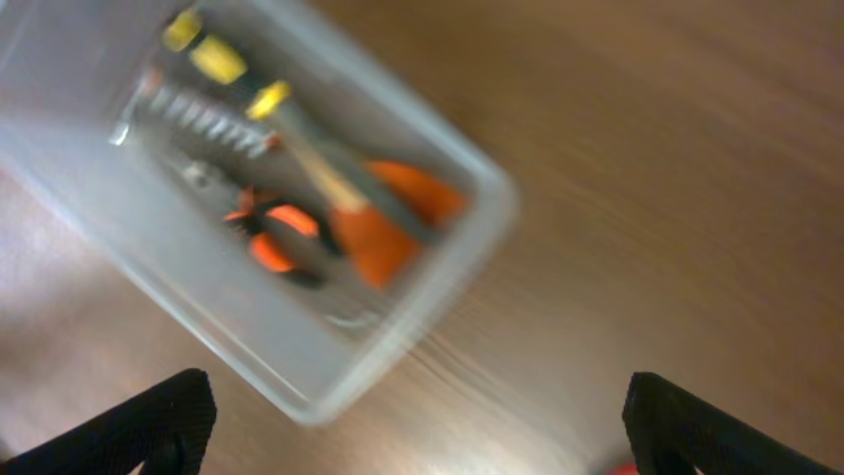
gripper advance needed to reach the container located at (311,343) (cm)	21
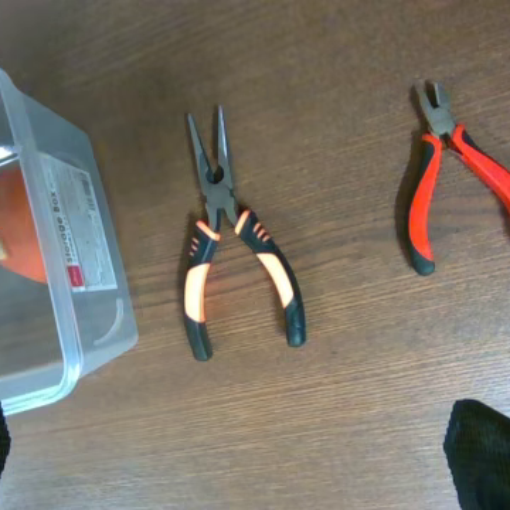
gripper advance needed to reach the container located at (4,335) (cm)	22
